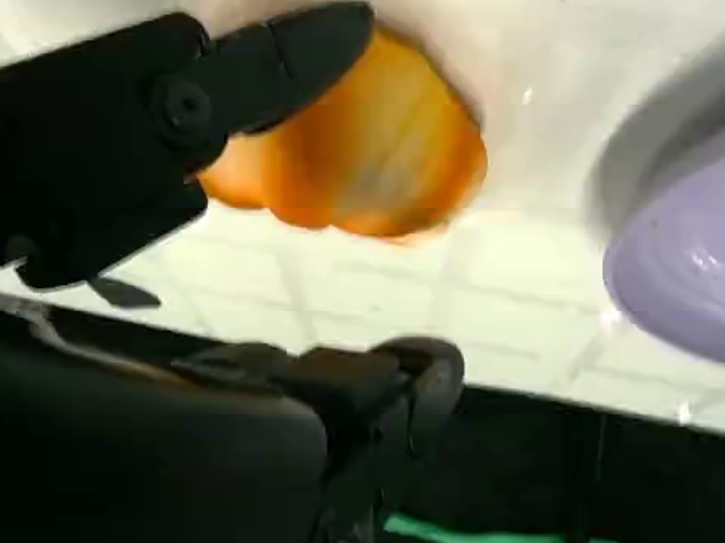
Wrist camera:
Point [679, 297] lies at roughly 246 mm from the camera.
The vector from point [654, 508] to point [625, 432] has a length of 86 mm.
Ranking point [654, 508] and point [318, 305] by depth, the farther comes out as point [654, 508].
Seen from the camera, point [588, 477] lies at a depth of 721 mm.
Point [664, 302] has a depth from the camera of 244 mm.
